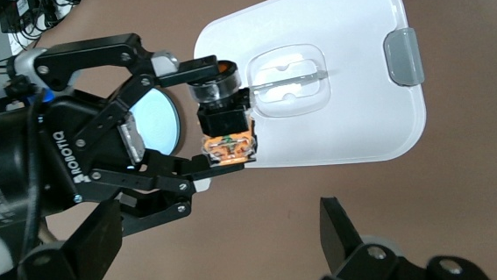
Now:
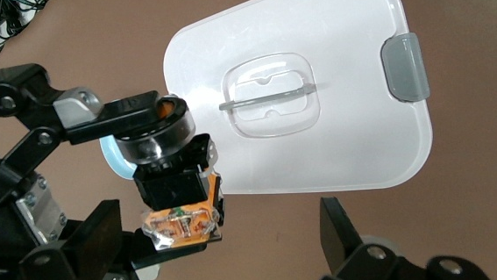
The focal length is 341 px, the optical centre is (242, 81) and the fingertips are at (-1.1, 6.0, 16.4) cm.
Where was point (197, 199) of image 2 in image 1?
[241, 130]
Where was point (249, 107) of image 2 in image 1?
[269, 90]
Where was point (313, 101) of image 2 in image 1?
[325, 85]
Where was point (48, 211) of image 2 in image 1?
[137, 137]
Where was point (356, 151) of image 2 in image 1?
[360, 128]
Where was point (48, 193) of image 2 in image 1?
[135, 126]
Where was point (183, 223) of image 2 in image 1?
[230, 147]
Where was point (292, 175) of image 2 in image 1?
[304, 149]
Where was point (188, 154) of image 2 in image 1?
[236, 99]
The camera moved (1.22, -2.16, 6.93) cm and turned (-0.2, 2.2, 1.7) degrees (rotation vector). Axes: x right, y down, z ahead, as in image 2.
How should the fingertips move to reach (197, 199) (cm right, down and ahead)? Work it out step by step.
In image 1: (241, 130)
Lens distortion: small
Corrected for the turn = (241, 130) rotated by (0.2, -2.2, -1.7) degrees = (229, 129)
Disparity in y = 129 - 199 = -70 px
Pixels from centre = 129 - 81 = 48 px
Depth = (focal length * move down - pixels from centre * move ahead) / disparity = (341 * (-2.16) - 48 * 6.93) / (-70) = (-736.56 - 332.64) / (-70) = -1069.2 / (-70) = 15.3 cm
Right of the camera = (x - centre x) * depth / focal length = (197 - 242) * 15.3 / 341 = -2.0 cm
Down from the camera = (y - centre y) * depth / focal length = (199 - 81) * 15.3 / 341 = 5.3 cm
Offset = (right, down, depth) - fingertips = (-2.0, 5.3, 15.3) - (-1.1, 6.0, 16.4) = (-0.9, -0.7, -1.1) cm
Would the fingertips close on that exact spot? yes
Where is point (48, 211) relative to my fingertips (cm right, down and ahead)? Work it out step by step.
In image 1: (137, 137)
Lens distortion: small
Corrected for the turn = (137, 137) rotated by (0.2, -2.2, -1.7) degrees = (124, 140)
Disparity in x = 124 - 48 = 76 px
Pixels from centre = 124 - 242 = -118 px
Depth = (focal length * move right - pixels from centre * move ahead) / disparity = (341 * 1.22 - (-118) * 6.93) / 76 = (416.02 - (-817.74)) / 76 = 1233.76 / 76 = 16.2 cm
Right of the camera ≈ -9.4 cm
Down from the camera ≈ 6.2 cm
Offset = (right, down, depth) - fingertips = (-9.4, 6.2, 16.2) - (-1.1, 6.0, 16.4) = (-8.3, 0.2, -0.2) cm
Would the fingertips close on that exact spot? no
